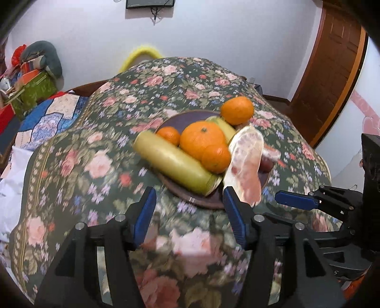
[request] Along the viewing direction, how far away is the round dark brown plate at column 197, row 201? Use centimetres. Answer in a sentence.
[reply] Measured from the camera, the round dark brown plate at column 197, row 201 is 16.4 centimetres away.
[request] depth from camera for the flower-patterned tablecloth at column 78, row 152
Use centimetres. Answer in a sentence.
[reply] Looking through the camera, the flower-patterned tablecloth at column 78, row 152 is about 19.1 centimetres away.
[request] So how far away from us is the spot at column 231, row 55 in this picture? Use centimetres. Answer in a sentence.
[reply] The scene depth at the spot at column 231, row 55 is 125.5 centimetres.
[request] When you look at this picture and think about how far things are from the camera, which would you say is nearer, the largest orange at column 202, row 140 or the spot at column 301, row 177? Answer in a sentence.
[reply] Comparing the largest orange at column 202, row 140 with the spot at column 301, row 177, the nearer to the camera is the largest orange at column 202, row 140.
